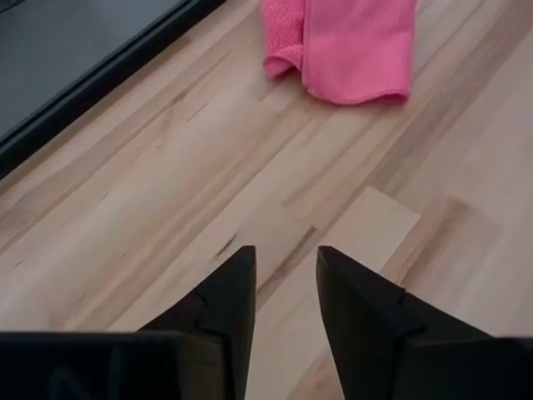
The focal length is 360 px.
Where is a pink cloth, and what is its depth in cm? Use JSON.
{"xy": [352, 49], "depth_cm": 30.8}
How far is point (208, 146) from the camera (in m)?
0.299
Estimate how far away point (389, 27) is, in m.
0.313
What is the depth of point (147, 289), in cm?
24.6
